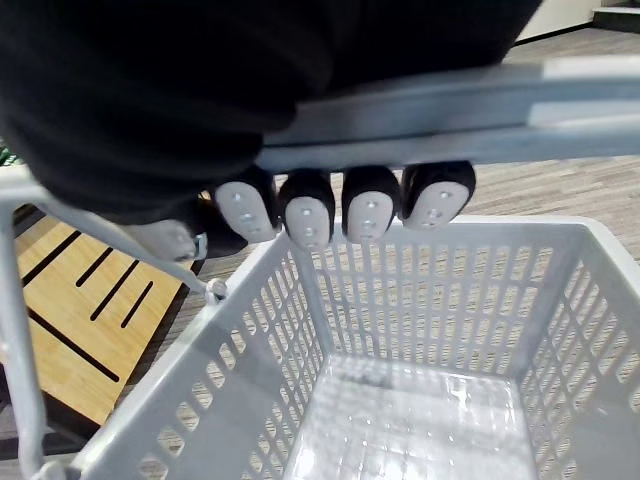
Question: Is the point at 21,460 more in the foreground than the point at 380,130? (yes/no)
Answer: no

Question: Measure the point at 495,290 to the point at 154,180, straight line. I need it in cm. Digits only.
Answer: 28

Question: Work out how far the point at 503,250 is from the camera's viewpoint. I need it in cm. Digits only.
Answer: 24

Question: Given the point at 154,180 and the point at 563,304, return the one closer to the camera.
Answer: point at 154,180

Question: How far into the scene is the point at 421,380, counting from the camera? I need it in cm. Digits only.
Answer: 34

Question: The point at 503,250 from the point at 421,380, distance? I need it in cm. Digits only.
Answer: 18

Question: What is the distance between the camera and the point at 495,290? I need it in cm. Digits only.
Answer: 26

